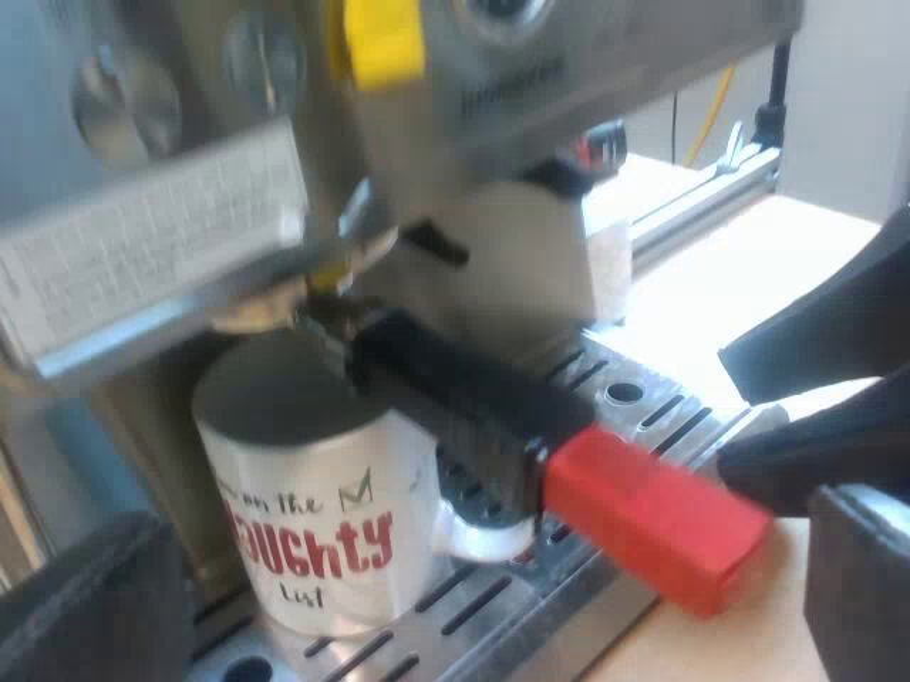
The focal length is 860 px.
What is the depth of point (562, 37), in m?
0.234
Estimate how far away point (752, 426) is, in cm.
40.8
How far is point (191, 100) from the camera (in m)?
0.169
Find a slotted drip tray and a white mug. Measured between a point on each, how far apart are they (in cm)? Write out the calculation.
Slotted drip tray: at (535, 617), depth: about 32.9 cm
White mug: at (343, 522), depth: about 29.3 cm
Offset across the image: about 8.0 cm
Depth offset = 32.9 - 29.3 = 3.6 cm
Straight-line distance = sqrt(offset across the image^2 + depth offset^2) = sqrt(8.0^2 + 3.6^2) = 8.8 cm
